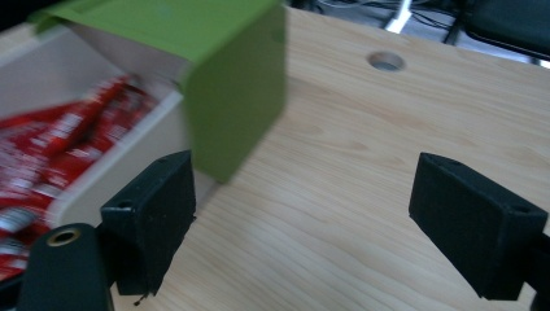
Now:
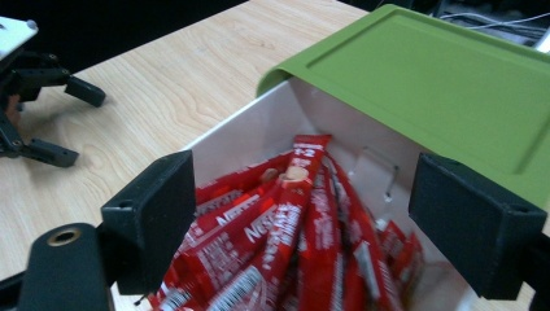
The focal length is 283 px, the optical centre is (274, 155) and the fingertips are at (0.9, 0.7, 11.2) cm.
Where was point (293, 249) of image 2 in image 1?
[75, 140]
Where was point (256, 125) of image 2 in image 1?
[49, 68]
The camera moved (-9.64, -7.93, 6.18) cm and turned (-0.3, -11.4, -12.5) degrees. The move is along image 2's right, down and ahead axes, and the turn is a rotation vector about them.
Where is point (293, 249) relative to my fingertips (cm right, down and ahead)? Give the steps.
Match in image 1: (75, 140)
Lens distortion: small
Without the rotation = (75, 140) rotated by (0.3, 11.4, 12.5) degrees = (156, 108)
Parallax in y = 108 - 249 = -141 px
Pixels from centre = 108 - 155 = -47 px
Depth = (focal length · move down - pixels from centre · move ahead) / parallax = (283 · (-7.93) - (-47) · 6.18) / (-141) = (-2244.19 - (-290.46)) / (-141) = -1953.73 / (-141) = 13.9 cm
Right of the camera = (x - centre x) · depth / focal length = (293 - 274) · 13.9 / 283 = 0.9 cm
Down from the camera = (y - centre y) · depth / focal length = (249 - 155) · 13.9 / 283 = 4.6 cm
Offset = (right, down, depth) - fingertips = (0.9, 4.6, 13.9) - (0.9, 0.7, 11.2) = (0.0, 3.9, 2.7) cm
Would the fingertips close on that exact spot? no
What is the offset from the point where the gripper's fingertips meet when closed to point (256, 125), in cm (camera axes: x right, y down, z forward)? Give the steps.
Match in image 1: (49, 68)
Lens distortion: small
Without the rotation = (49, 68) rotated by (0.3, 11.4, 12.5) degrees = (149, 41)
Parallax in x = 149 - 256 = -107 px
Pixels from centre = 149 - 274 = -125 px
Depth = (focal length · move right - pixels from centre · move ahead) / parallax = (283 · (-9.64) - (-125) · 6.18) / (-107) = (-2728.12 - (-772.5)) / (-107) = -1955.62 / (-107) = 18.3 cm
Right of the camera = (x - centre x) · depth / focal length = (256 - 274) · 18.3 / 283 = -1.2 cm
Down from the camera = (y - centre y) · depth / focal length = (125 - 155) · 18.3 / 283 = -1.9 cm
Offset = (right, down, depth) - fingertips = (-1.2, -1.9, 18.3) - (0.9, 0.7, 11.2) = (-2.1, -2.6, 7.1) cm
Would the fingertips close on that exact spot? no
